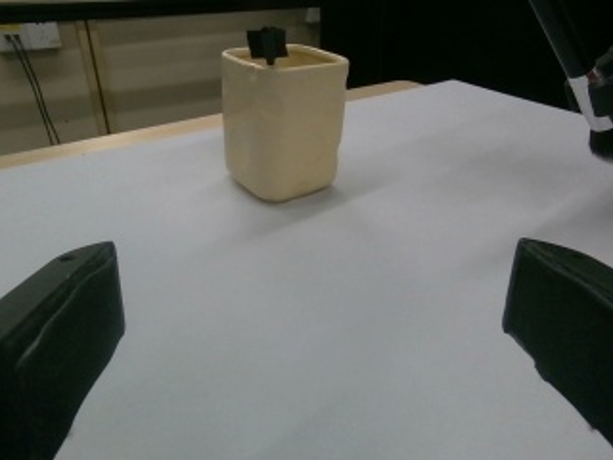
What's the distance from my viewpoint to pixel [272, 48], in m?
~0.268m
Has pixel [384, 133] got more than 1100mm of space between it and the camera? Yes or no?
no
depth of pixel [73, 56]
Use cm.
~123.9cm
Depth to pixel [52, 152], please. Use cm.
~45.5cm
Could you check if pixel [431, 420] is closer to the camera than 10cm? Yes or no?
no
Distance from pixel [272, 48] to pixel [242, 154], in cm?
~9.1cm
